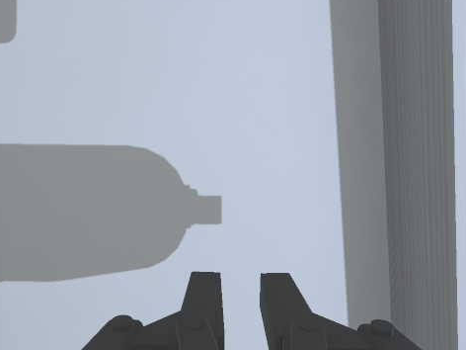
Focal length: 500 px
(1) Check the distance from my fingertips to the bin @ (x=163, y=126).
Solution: around 9.4 cm
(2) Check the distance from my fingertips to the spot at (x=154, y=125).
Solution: around 9.5 cm
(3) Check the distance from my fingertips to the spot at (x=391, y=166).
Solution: around 10.2 cm
